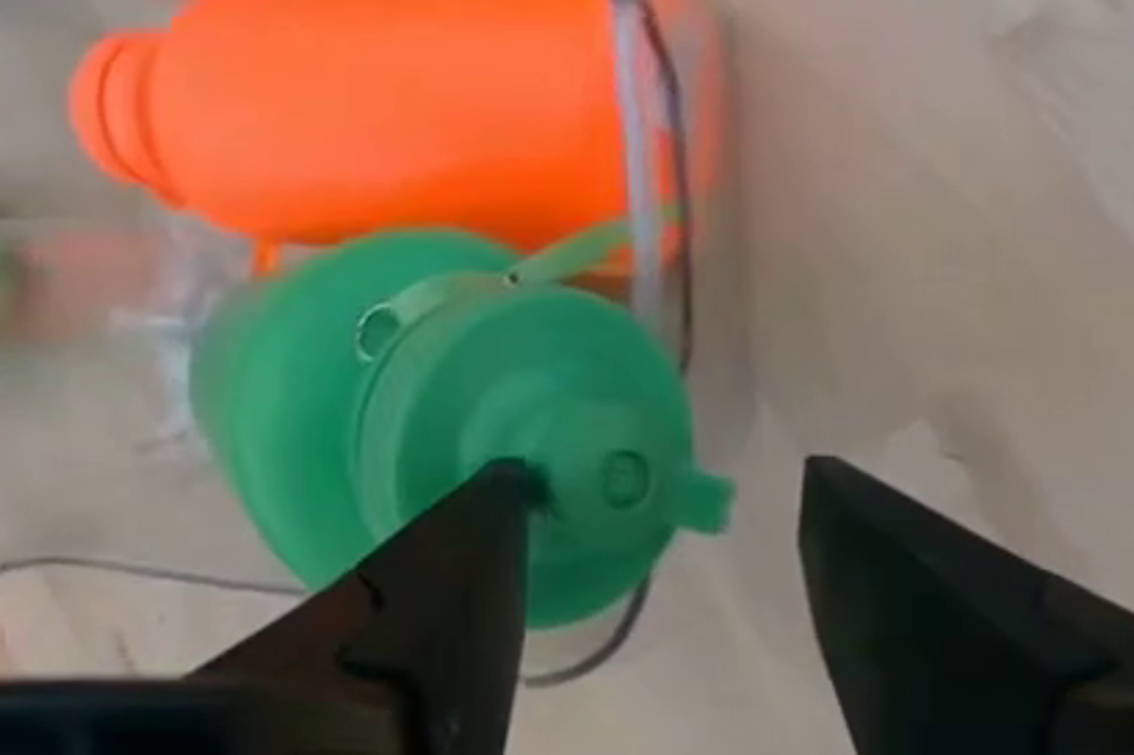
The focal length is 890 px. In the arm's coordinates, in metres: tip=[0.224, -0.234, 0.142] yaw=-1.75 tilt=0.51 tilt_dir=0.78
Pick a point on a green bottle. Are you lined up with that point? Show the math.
Green bottle: at (421, 438)
Going straight down, the gripper lands at: (661, 493)
Offset right in the picture: about -0.028 m
Offset up in the picture: about 0.006 m
Picture right, in the arm's axes = (cos(yaw), sin(yaw)) = (cos(-1.75), sin(-1.75)) = (-0.178, -0.984)
Picture up, in the arm's axes = (-sin(yaw), cos(yaw)) = (0.984, -0.178)
Move = offset right * picture right + offset up * picture up = -0.028 * (-0.178, -0.984) + 0.006 * (0.984, -0.178) = (0.011, 0.026) m
Goal = tip + move = (0.224, -0.234) + (0.011, 0.026) = (0.235, -0.208) m
Distance to move = sqrt(0.011^2 + 0.026^2) = 0.028 m
Lined up (within 0.02 m)? 0.028 >= 0.02, so no
